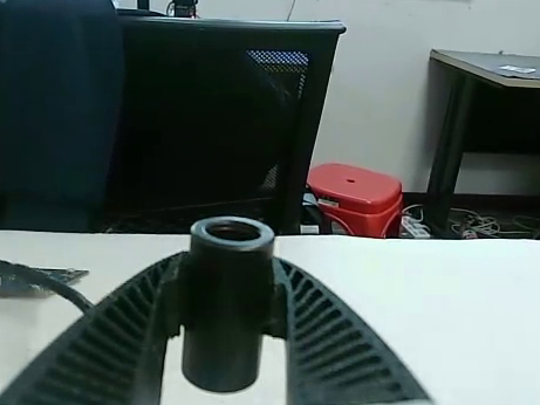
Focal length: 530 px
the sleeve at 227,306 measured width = 21 millimetres
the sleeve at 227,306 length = 44 millimetres
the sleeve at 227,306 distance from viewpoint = 125 millimetres
